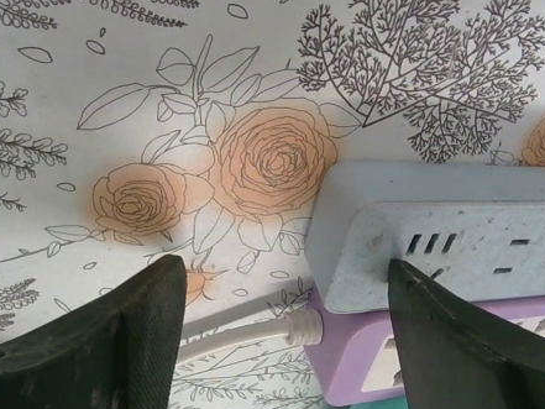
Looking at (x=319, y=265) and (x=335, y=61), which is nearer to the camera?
(x=335, y=61)

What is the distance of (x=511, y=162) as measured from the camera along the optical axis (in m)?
0.175

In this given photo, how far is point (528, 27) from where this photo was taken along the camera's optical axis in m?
0.143

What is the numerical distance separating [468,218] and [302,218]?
0.173 feet

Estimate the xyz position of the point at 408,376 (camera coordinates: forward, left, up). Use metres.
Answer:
(0.119, -0.034, -0.043)

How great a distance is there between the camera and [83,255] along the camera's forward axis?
0.149 metres

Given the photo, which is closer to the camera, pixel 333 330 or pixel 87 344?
pixel 87 344

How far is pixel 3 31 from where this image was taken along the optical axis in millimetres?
107

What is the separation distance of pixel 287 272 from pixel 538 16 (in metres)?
0.115

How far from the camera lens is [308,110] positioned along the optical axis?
0.140 m

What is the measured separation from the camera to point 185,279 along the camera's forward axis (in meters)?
0.152

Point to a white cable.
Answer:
(249, 335)

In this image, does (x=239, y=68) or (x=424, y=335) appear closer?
(x=424, y=335)

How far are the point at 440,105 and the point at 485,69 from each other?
0.055ft

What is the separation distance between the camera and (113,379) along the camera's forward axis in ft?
0.293

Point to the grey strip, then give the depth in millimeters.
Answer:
[507, 235], 154 millimeters

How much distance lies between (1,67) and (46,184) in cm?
3.3

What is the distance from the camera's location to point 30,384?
0.199ft

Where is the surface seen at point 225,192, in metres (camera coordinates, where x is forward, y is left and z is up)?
(0.149, 0.014, 0.004)
